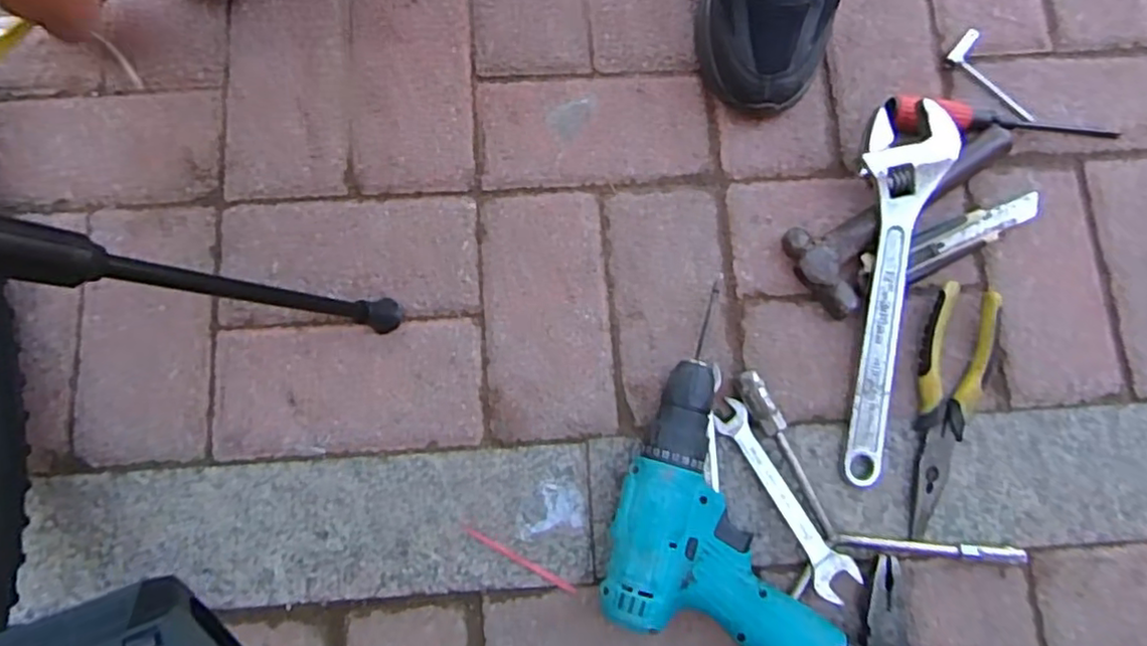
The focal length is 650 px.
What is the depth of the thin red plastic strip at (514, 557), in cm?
46.5
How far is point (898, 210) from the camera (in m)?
0.480
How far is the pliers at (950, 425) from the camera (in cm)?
47.9
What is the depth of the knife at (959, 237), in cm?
50.7
